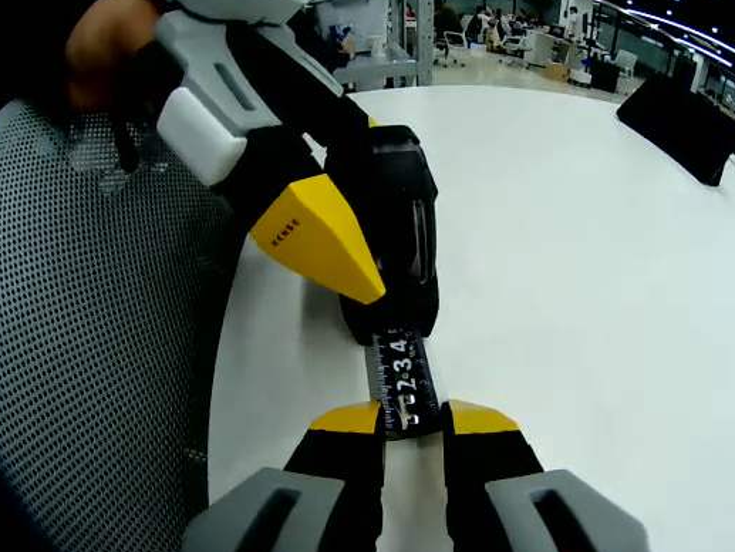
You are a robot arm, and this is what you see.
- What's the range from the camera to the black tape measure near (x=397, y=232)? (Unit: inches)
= 4.7
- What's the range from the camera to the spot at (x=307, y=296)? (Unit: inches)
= 6.9
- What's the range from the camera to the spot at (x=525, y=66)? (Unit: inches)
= 120.6
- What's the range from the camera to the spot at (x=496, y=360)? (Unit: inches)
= 5.3
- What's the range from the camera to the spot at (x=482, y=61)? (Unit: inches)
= 121.7
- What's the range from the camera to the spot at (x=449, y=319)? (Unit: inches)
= 6.0
